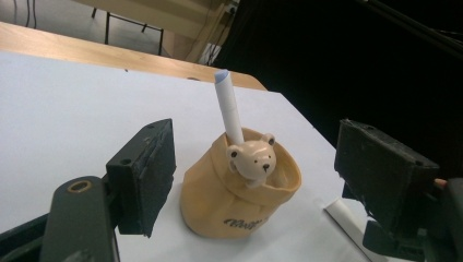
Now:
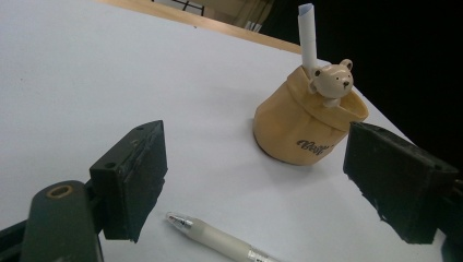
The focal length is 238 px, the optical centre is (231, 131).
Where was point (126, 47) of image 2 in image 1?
[19, 109]
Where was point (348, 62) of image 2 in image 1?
[270, 137]
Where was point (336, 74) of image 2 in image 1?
[255, 155]
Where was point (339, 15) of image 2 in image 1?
[292, 41]
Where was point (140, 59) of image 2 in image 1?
[38, 124]
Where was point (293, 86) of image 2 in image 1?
[215, 158]
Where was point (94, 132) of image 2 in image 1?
out of view
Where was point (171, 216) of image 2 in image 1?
out of view
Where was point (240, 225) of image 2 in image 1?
out of view
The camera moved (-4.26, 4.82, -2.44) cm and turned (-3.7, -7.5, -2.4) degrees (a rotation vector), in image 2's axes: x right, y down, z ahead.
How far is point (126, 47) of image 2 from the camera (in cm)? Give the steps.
Match in image 1: (19, 109)
Lens distortion: small
With the camera's turn undone = (19, 109) rotated by (3.7, 7.5, 2.4) degrees = (69, 89)
Disparity in x = 69 - 126 = -57 px
Pixels from centre = 69 - 231 = -162 px
Depth = (focal length * move right - pixels from centre * move ahead) / disparity = (238 * (-4.26) - (-162) * (-2.44)) / (-57) = (-1013.88 - 395.28) / (-57) = -1409.16 / (-57) = 24.7 cm
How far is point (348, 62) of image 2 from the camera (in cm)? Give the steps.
Match in image 1: (270, 137)
Lens distortion: small
With the camera's turn undone = (270, 137) rotated by (3.7, 7.5, 2.4) degrees = (303, 124)
Disparity in y = 124 - 62 = 62 px
Pixels from centre = 124 - 131 = -7 px
Depth = (focal length * move down - pixels from centre * move ahead) / disparity = (238 * 4.82 - (-7) * (-2.44)) / 62 = (1147.16 - 17.08) / 62 = 1130.08 / 62 = 18.2 cm
